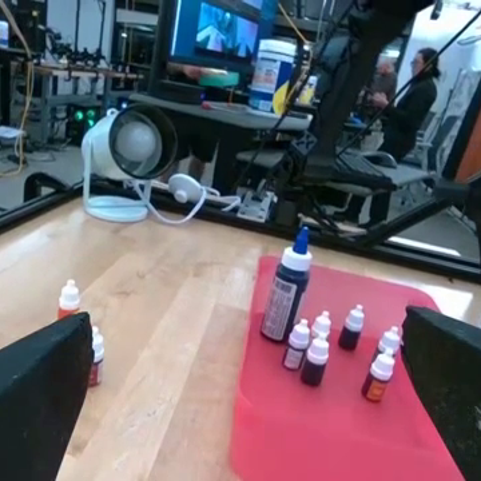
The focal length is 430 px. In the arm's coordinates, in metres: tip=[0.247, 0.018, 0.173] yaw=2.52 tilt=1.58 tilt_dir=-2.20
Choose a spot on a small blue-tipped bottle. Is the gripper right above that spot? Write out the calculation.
Small blue-tipped bottle: at (294, 267)
Spot straight below the gripper: below the picture
Error right in the picture ≈ 0.093 m
Error up in the picture ≈ 0.281 m
Picture right, in the arm's axes = (cos(yaw), sin(yaw)) = (cos(2.52), sin(2.52)) = (-0.813, 0.582)
Picture up, in the arm's axes = (-sin(yaw), cos(yaw)) = (-0.582, -0.813)
Move = error right × picture right + error up × picture up = 0.093 × (-0.813, 0.582) + 0.281 × (-0.582, -0.813) = (-0.239, -0.174) m
New position = tip + move = (0.247, 0.018) + (-0.239, -0.174) = (0.008, -0.156) m
Distance to move = √((-0.239)² + (-0.174)²) = 0.296 m
Lined up (within 0.02 m)? 0.296 ≥ 0.02, so no
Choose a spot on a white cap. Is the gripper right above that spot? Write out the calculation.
White cap: at (299, 336)
Spot straight below the gripper: below the picture
Error right in the picture ≈ 0.104 m
Error up in the picture ≈ 0.244 m
Picture right, in the arm's axes = (cos(yaw), sin(yaw)) = (cos(2.52), sin(2.52)) = (-0.813, 0.582)
Picture up, in the arm's axes = (-sin(yaw), cos(yaw)) = (-0.582, -0.813)
Move = error right × picture right + error up × picture up = 0.104 × (-0.813, 0.582) + 0.244 × (-0.582, -0.813) = (-0.227, -0.138) m
New position = tip + move = (0.247, 0.018) + (-0.227, -0.138) = (0.020, -0.120) m
Distance to move = √((-0.227)² + (-0.138)²) = 0.266 m
Lined up (within 0.02 m)? 0.266 ≥ 0.02, so no
